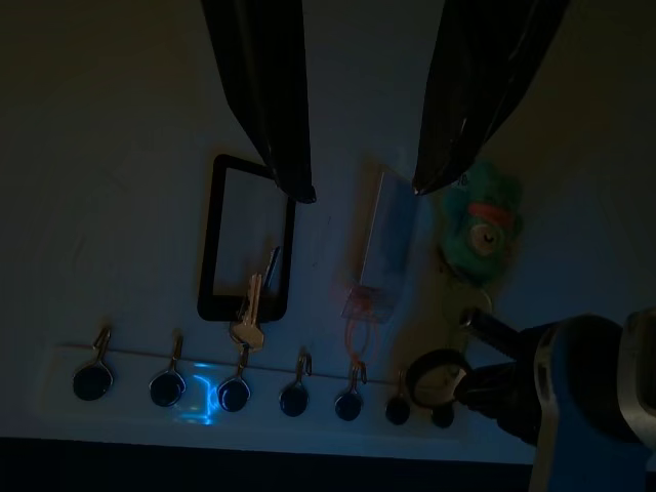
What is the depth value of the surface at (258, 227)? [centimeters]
about 29.4 cm

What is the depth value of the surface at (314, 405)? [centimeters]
about 30.9 cm

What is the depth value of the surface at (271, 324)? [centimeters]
about 30.0 cm

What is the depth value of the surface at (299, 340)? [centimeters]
about 30.7 cm

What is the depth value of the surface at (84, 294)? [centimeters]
about 25.5 cm

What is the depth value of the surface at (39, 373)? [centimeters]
about 24.5 cm

